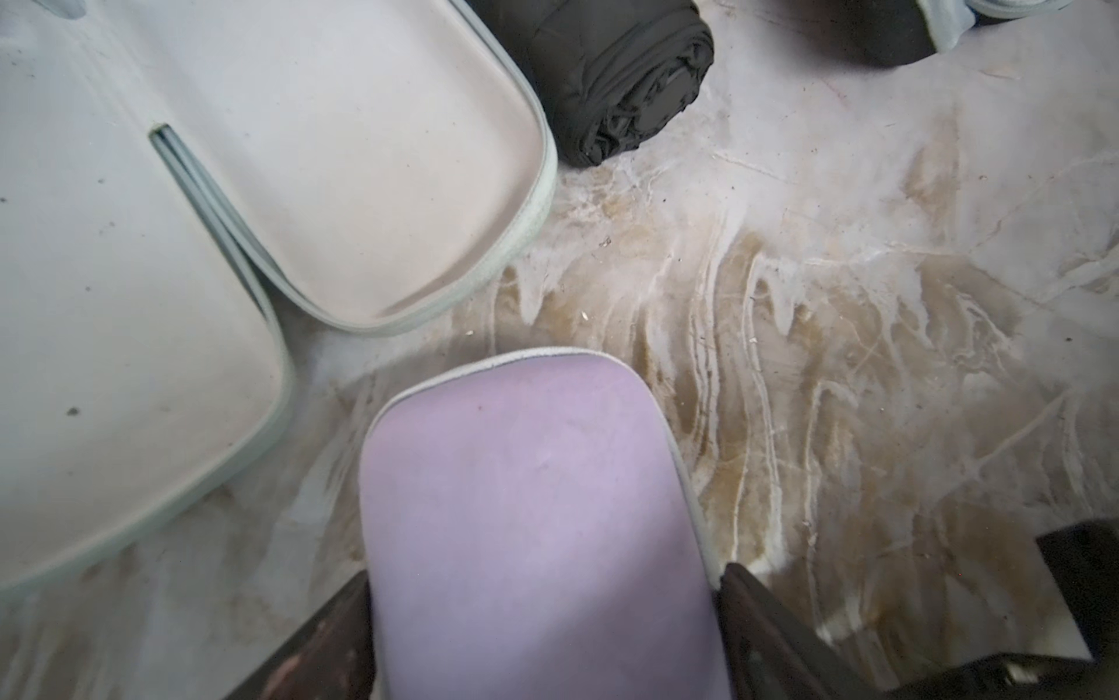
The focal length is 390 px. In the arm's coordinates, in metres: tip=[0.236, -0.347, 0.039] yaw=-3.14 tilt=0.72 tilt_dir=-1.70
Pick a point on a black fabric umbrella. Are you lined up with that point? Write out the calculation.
Black fabric umbrella: at (612, 59)
Spot straight below the gripper: (553, 586)
Gap right in the image ≈ 0.016 m
Gap up in the image ≈ 0.135 m
Image right, in the arm's axes = (cos(yaw), sin(yaw)) = (cos(-3.14), sin(-3.14)) = (-1.000, -0.002)
Image up, in the arm's axes = (-sin(yaw), cos(yaw)) = (0.002, -1.000)
Move = gap right * image right + gap up * image up = 0.016 * (-1.000, -0.002) + 0.135 * (0.002, -1.000) = (-0.016, -0.135) m
Goal = tip + move = (0.236, -0.347) + (-0.016, -0.135) = (0.220, -0.482) m
Length of the move = sqrt((-0.016)^2 + (-0.135)^2) = 0.136 m
Lined up (within 0.02 m)? 0.136 >= 0.02, so no
